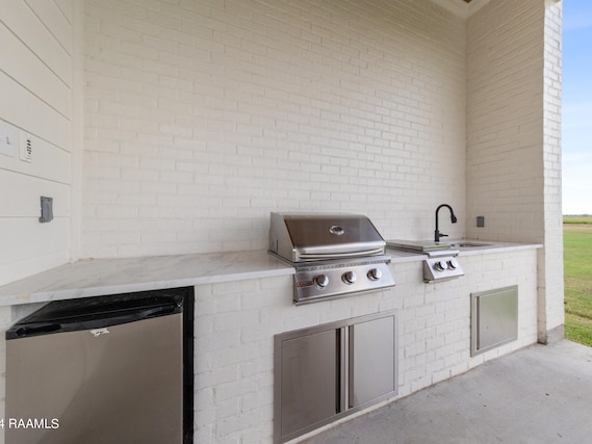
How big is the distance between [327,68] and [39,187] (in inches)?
99.1

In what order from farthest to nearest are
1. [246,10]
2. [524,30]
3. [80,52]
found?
[524,30], [246,10], [80,52]

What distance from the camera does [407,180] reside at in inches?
118

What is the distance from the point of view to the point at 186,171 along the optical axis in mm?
2061

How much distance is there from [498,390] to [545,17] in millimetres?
3802

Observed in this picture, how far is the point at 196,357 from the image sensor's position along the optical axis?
4.34 ft

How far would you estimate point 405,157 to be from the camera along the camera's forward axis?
2997 mm

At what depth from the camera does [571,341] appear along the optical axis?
8.88ft

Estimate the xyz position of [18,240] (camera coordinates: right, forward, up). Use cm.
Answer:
(-132, 123, -9)

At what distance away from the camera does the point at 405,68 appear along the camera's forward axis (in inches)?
119

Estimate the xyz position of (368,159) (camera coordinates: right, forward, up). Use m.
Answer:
(0.81, 2.79, 0.69)

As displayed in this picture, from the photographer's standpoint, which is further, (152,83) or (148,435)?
(152,83)

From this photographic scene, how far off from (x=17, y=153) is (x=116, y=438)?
54.1 inches

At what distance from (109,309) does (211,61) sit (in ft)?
6.57

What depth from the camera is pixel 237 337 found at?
1.40 m

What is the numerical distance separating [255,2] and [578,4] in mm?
3668

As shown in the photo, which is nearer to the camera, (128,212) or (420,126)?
(128,212)

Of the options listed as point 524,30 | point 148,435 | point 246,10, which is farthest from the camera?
point 524,30

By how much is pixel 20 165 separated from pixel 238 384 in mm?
1558

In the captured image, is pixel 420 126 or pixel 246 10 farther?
pixel 420 126

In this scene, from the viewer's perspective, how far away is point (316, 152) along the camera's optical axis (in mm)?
2538

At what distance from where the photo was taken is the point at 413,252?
2.15 m

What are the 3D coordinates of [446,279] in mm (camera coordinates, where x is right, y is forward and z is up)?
(1245, 2065, -471)
